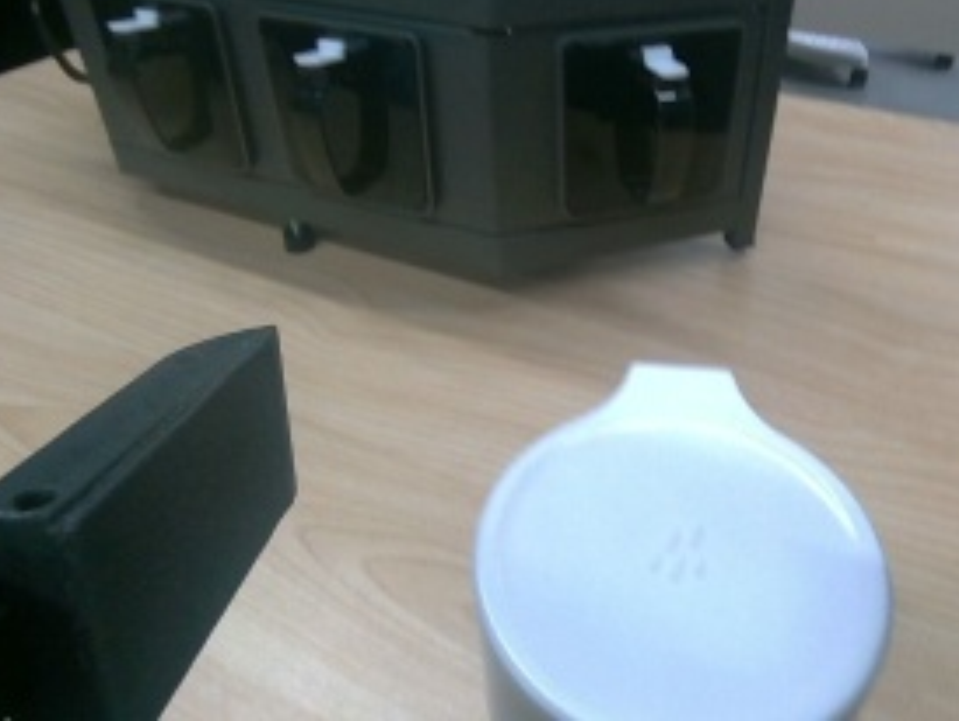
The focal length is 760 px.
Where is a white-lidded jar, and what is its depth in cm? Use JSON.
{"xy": [680, 572], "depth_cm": 11.2}
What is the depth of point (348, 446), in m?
0.31
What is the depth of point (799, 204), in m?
0.47
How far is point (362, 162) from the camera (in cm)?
35.5
